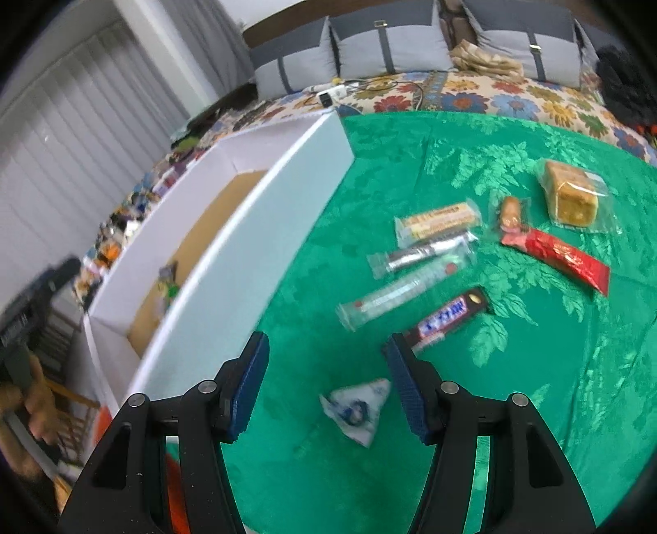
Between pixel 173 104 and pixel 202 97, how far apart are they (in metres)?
1.513

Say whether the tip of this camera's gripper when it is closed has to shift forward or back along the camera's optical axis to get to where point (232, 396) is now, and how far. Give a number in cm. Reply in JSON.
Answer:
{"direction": "back", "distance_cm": 5.8}

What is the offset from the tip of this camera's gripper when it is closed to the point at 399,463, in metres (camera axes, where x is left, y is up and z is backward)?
(-0.059, -0.116, -0.027)

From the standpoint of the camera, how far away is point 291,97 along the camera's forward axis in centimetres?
113.9

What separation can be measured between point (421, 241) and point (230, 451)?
0.303m

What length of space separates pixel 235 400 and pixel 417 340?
164 millimetres

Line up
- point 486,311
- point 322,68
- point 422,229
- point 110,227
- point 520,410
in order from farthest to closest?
point 322,68
point 110,227
point 422,229
point 486,311
point 520,410

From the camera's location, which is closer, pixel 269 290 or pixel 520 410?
pixel 520 410

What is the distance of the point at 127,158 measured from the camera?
78.40 inches

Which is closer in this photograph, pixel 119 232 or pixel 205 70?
pixel 119 232

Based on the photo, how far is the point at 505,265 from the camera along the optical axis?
0.211 metres

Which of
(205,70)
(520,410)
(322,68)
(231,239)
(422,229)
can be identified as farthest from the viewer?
(205,70)

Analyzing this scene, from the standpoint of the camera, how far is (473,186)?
0.920 feet

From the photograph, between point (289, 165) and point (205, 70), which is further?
point (205, 70)

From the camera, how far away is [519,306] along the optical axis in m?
0.185

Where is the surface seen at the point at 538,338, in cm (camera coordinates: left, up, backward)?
(-19.0, -5.8, -16.2)

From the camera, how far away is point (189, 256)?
0.430m

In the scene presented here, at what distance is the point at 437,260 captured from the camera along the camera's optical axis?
0.234m

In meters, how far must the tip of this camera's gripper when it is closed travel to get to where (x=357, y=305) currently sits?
0.116

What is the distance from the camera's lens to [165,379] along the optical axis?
0.187m

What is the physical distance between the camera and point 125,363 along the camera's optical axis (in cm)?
28.7

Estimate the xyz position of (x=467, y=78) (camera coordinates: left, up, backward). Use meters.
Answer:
(-0.559, 0.762, -0.658)

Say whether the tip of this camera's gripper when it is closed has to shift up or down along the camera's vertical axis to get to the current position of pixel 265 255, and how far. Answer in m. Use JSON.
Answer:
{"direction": "up", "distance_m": 0.056}

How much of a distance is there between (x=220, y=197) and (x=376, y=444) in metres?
0.537

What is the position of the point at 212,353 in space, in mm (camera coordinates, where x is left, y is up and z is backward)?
(117, -84, -235)

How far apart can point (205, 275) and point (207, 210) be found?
1.153 ft

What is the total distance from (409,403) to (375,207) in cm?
28.1
